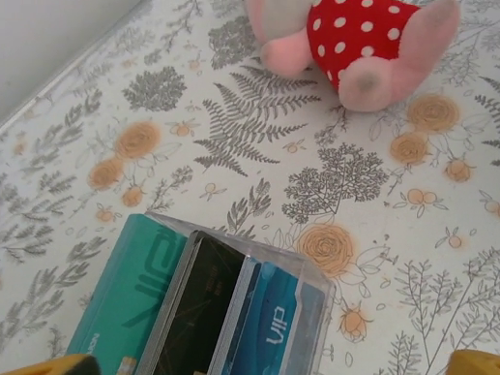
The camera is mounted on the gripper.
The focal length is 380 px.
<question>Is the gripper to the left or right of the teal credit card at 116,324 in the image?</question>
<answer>right</answer>
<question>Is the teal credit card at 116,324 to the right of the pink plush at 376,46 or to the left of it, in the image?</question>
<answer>left</answer>
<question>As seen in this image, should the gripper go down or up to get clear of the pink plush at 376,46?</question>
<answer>down</answer>
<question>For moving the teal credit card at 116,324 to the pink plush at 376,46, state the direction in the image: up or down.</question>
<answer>up</answer>
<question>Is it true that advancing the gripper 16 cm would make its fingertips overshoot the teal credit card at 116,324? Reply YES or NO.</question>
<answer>YES</answer>
